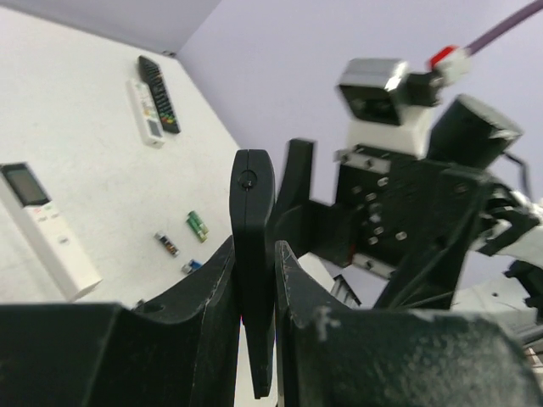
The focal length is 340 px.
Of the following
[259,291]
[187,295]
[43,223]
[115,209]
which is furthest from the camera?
[115,209]

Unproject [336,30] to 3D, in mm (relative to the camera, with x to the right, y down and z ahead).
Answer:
(149, -396, 739)

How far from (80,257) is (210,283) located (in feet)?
0.990

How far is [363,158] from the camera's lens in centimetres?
24.5

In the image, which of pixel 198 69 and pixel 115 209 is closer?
pixel 115 209

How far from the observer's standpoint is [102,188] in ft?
1.441

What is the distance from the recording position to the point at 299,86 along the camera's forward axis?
79.4 cm

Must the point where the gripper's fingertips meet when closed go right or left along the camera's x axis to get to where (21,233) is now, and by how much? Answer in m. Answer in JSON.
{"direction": "left", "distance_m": 0.243}

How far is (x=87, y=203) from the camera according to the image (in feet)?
1.342

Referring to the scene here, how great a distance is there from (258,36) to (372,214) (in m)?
0.706

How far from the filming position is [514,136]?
0.793ft

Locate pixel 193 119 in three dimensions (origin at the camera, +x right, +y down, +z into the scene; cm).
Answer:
(-17.1, -19.4, 74.2)

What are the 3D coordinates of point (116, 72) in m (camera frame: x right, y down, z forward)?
(-0.285, -0.251, 0.616)

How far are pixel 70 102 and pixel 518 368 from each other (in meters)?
0.576

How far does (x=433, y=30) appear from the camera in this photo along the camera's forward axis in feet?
2.213

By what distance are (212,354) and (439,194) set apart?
172mm

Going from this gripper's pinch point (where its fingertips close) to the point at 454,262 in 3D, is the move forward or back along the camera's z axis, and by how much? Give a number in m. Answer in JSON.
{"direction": "forward", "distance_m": 0.053}

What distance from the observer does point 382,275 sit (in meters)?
0.255

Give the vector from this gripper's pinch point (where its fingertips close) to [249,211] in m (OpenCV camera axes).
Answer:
(-0.001, -0.016, -0.055)

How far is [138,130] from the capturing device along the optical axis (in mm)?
569

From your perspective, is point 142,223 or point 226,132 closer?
point 142,223

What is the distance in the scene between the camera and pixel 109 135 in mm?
507

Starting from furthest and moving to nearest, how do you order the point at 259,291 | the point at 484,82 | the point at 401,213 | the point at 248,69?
the point at 248,69, the point at 484,82, the point at 401,213, the point at 259,291

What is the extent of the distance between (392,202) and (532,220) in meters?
0.168

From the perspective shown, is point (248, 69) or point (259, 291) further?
point (248, 69)

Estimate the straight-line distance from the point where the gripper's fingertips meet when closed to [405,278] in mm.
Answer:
95

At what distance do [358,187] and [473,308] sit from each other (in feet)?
1.130
